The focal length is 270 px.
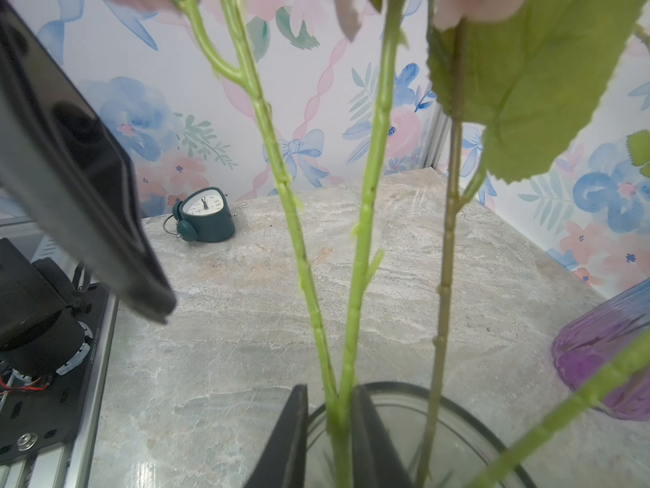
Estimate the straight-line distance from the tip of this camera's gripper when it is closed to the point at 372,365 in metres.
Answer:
0.269

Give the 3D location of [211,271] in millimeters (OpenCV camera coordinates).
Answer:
(-181, 41, 437)

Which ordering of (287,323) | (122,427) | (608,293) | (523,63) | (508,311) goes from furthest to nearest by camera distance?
(608,293), (508,311), (287,323), (122,427), (523,63)

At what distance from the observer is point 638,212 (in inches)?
15.93

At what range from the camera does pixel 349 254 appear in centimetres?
48.0

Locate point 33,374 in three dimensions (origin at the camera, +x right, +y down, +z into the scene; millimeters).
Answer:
(-314, 132, 297)

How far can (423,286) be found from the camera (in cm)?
43.5

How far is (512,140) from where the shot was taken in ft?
0.351

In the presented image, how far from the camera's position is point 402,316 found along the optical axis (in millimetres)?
394

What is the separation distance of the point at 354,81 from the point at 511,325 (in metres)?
0.511

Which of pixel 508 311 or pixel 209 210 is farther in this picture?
pixel 209 210

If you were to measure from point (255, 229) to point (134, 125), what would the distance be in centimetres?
26.3

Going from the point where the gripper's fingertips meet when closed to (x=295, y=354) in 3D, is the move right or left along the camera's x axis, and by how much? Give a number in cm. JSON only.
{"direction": "left", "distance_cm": 3.8}

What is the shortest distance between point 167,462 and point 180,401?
0.053 m

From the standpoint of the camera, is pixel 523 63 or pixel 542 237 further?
pixel 542 237

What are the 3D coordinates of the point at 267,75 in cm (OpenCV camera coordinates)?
(-10.5, -28.8, 50.0)

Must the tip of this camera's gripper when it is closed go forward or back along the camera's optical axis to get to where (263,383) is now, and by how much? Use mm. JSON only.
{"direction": "forward", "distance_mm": 225}

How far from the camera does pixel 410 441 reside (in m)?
0.109

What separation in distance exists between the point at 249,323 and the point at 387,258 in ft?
0.812

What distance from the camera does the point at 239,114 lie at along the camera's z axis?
1.720 feet

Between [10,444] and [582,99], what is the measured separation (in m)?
0.485

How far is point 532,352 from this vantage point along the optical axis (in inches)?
14.24

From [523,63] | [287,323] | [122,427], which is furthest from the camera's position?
[287,323]

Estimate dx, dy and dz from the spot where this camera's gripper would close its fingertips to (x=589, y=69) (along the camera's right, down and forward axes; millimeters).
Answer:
(95, -109, 2)

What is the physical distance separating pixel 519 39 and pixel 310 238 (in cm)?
42.4

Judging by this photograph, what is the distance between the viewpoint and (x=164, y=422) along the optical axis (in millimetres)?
288

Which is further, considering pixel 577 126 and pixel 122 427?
pixel 122 427
